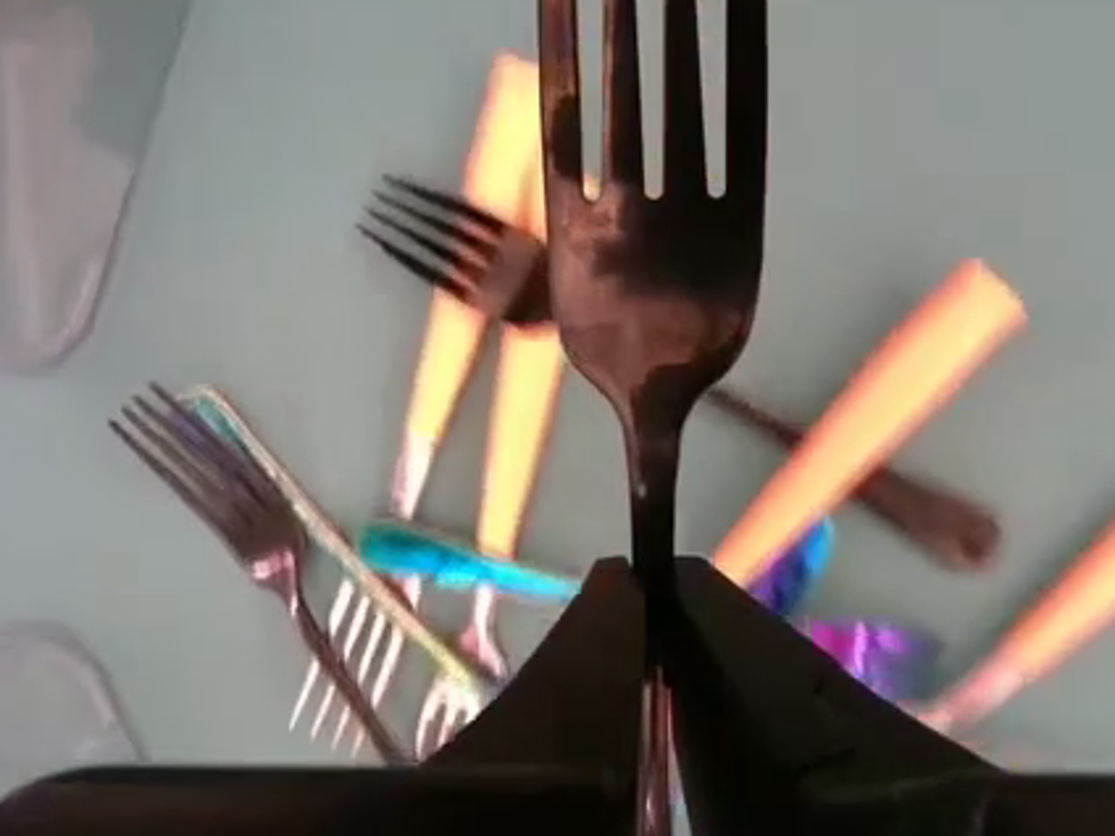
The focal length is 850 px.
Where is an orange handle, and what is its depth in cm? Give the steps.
Pixel: (971, 314)
Edges: (835, 400), (889, 454)
Apparent size = sqrt((889 - 835)^2 + (454 - 400)^2) = 76 px
True size: about 2.0 cm
Distance from the camera = focal length * true size / apparent size = 850 * 2.0 / 76 = 22.4 cm
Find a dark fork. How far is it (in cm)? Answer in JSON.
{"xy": [474, 256], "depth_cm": 23.8}
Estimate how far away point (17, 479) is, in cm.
26.4
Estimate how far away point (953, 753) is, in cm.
6.0
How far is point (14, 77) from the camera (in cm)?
25.6
